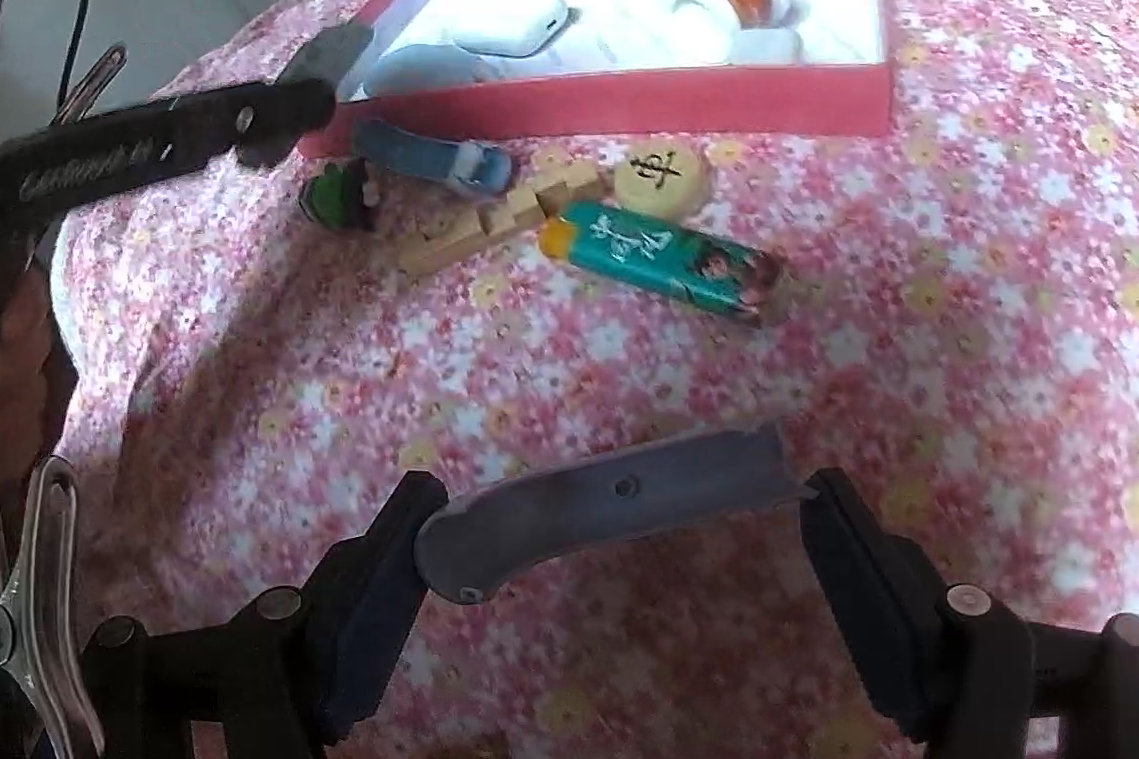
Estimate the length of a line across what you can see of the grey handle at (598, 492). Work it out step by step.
Physical size ≈ 1.6 cm
Endpoints: (588, 459), (615, 542)
Size in pixels = √((615 - 588)² + (542 - 459)²) = 87 px
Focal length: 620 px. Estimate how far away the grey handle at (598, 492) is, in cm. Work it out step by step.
Distance from the camera = focal length × physical size / size in pixels = 620 × 1.6 / 87 = 11.4 cm
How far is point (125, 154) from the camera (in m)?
0.10
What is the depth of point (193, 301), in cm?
25.3
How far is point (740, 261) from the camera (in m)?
0.18
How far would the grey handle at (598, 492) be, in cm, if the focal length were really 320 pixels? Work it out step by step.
Distance from the camera = focal length × physical size / size in pixels = 320 × 1.6 / 87 = 5.9 cm
